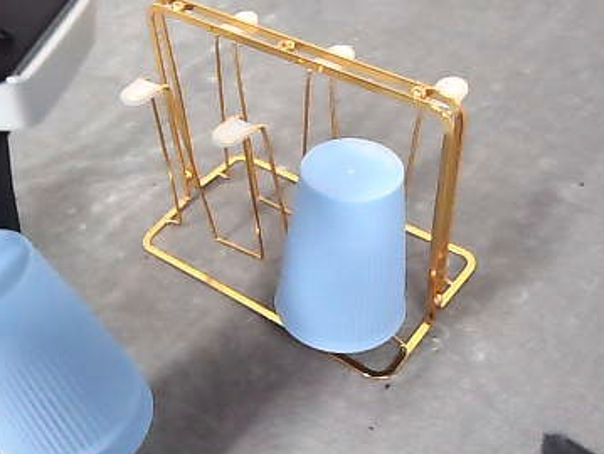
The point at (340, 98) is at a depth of 70.1 cm.
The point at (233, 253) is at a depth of 57.6 cm.
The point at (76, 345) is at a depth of 35.0 cm.
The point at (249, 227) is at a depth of 59.4 cm.
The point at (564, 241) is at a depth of 55.7 cm.
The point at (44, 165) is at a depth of 67.0 cm.
